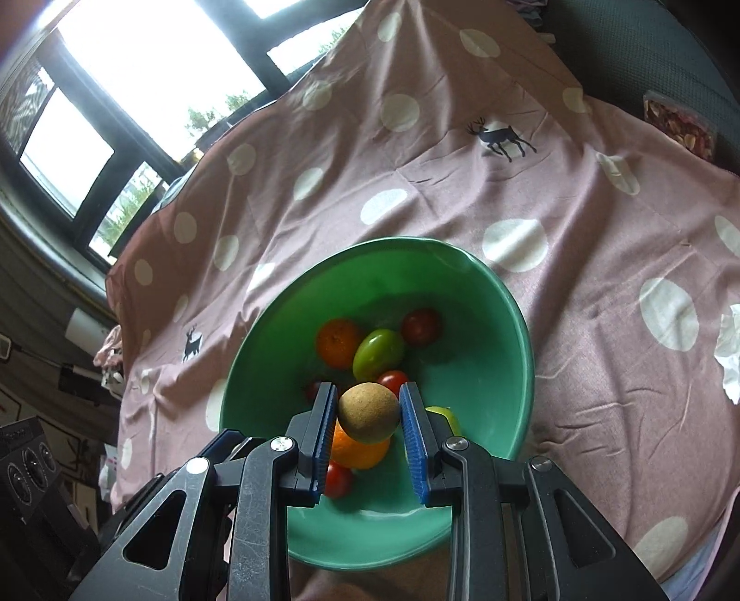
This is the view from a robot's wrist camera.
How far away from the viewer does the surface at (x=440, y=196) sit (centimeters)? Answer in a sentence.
Looking through the camera, the surface at (x=440, y=196) is about 31.3 cm away.
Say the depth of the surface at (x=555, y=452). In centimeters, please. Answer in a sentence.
The camera is separated from the surface at (x=555, y=452) by 13.6 cm.
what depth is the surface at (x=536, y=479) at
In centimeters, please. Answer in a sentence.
In this image, the depth of the surface at (x=536, y=479) is roughly 6.1 cm.
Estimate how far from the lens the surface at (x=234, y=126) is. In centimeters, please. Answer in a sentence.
The distance from the camera to the surface at (x=234, y=126) is 46.2 cm.
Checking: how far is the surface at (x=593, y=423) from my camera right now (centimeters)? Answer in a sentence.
Looking through the camera, the surface at (x=593, y=423) is about 13.0 cm away.
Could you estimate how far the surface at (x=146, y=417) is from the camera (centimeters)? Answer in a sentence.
The estimated depth of the surface at (x=146, y=417) from the camera is 40.6 cm.
